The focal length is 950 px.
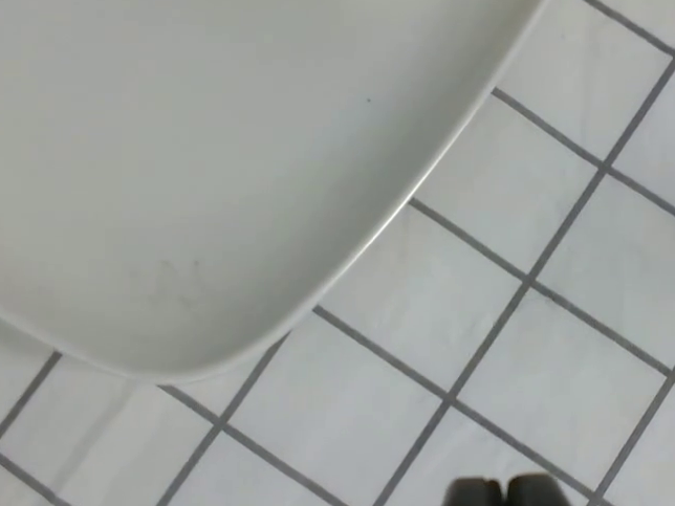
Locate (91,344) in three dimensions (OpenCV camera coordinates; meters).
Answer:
(-0.063, 0.024, 0.257)

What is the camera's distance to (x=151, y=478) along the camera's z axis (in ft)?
0.874

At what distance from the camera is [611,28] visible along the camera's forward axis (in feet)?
0.920

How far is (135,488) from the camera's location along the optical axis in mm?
266

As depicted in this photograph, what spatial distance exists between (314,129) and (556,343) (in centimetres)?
9.2

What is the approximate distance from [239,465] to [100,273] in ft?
0.213

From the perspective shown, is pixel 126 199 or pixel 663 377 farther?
pixel 126 199

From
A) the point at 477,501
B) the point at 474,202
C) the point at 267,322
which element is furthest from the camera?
the point at 474,202

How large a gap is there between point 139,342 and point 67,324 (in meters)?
0.020

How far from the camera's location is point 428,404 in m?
0.262

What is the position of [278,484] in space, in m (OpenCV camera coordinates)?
(-0.016, 0.064, 0.262)

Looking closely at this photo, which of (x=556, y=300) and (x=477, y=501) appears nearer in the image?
(x=477, y=501)

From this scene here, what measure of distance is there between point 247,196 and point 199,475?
0.257 feet

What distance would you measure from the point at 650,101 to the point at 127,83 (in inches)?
5.95

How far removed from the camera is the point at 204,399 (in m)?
0.269

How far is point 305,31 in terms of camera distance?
0.282 meters

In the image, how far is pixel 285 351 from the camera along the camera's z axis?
0.270 metres

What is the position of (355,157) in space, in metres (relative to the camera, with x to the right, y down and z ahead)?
(0.005, -0.027, 0.272)

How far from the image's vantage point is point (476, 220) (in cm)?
27.2

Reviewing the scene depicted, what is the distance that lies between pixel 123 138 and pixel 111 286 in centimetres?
4.3

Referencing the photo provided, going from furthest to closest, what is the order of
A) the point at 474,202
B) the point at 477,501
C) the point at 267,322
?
the point at 474,202 > the point at 267,322 > the point at 477,501

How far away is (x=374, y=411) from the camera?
0.263 m

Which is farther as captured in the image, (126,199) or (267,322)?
(126,199)
